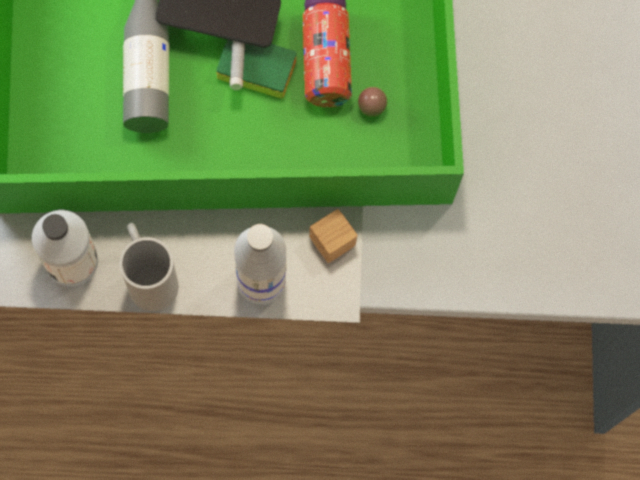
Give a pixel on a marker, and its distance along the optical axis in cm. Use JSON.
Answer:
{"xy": [237, 65], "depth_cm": 185.7}

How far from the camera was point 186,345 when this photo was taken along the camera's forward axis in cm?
263.1

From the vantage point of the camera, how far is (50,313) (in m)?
2.641

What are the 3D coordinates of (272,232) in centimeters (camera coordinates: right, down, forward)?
(-5.7, -0.9, 168.9)

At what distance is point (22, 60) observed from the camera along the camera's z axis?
6.256 ft

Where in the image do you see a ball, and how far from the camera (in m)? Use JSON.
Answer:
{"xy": [372, 101], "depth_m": 1.864}

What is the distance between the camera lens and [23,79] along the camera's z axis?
74.75 inches

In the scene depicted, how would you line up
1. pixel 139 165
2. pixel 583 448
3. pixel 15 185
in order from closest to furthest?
pixel 15 185 < pixel 139 165 < pixel 583 448

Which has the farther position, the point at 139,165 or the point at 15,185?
the point at 139,165

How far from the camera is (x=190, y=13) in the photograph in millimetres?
1870

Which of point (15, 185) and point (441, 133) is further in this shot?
point (441, 133)

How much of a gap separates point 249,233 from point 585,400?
1179mm

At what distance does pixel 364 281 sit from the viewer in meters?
1.834

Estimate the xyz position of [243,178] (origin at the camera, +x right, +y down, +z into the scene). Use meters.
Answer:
(-0.095, -0.076, 1.745)

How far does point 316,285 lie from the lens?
182.9 centimetres

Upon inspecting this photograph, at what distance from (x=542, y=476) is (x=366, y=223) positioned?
922 millimetres

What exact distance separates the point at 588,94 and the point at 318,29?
1.255 feet

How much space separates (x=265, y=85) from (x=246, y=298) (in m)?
0.290

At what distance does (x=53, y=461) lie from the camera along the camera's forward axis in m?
2.560
